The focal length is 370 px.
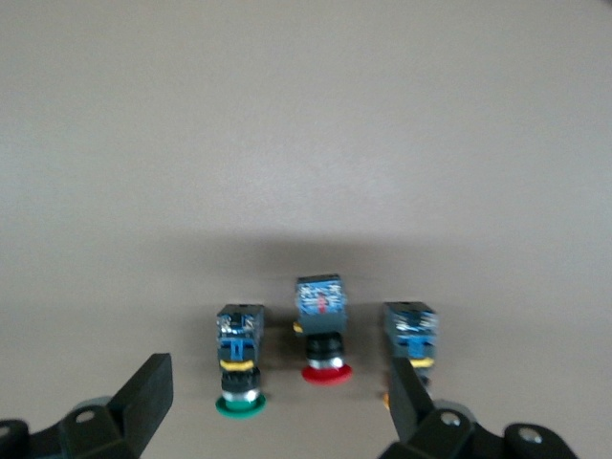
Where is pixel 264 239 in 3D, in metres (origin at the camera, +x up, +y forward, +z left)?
(-0.007, 0.294, 0.035)

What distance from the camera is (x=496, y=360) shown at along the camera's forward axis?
29.7cm

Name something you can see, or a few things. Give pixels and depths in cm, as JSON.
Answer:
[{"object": "green-capped button", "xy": [239, 360], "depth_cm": 26.4}, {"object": "red-capped button", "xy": [322, 335], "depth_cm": 27.4}]

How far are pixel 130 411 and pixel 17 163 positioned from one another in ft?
0.902

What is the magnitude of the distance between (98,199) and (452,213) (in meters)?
0.282

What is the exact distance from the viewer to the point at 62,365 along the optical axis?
0.993 feet

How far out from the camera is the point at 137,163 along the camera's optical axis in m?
0.292

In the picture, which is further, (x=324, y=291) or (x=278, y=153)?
(x=278, y=153)

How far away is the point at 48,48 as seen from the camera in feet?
0.946

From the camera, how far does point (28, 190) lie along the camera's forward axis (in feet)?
0.967

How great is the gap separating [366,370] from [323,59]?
249 mm

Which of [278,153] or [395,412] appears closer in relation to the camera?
[395,412]

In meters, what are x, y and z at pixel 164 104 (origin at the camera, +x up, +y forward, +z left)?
(0.099, 0.289, 0.113)

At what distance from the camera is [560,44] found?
0.926ft

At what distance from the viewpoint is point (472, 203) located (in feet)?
0.951

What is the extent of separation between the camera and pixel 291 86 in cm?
28.7

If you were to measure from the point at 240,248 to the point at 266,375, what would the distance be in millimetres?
106

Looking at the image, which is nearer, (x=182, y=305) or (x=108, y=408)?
(x=108, y=408)
